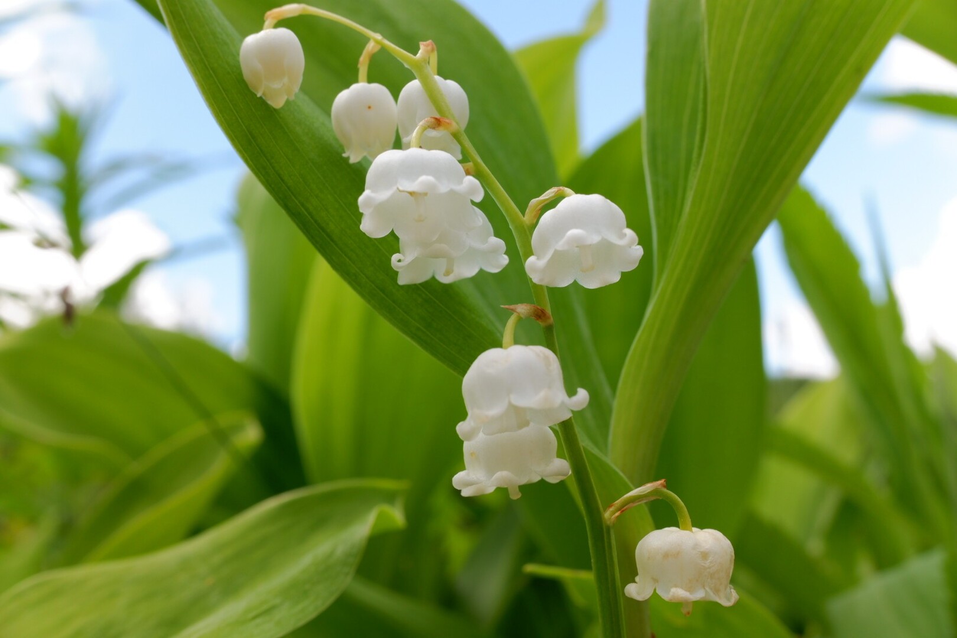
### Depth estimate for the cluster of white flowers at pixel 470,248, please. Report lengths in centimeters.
8.1 cm.

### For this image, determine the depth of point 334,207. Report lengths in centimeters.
8.7 cm.

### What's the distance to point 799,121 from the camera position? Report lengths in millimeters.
93 mm.

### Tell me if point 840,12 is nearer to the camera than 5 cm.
No.

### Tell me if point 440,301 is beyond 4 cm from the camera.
Yes.

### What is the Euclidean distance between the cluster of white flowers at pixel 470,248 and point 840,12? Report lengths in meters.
0.040 m.

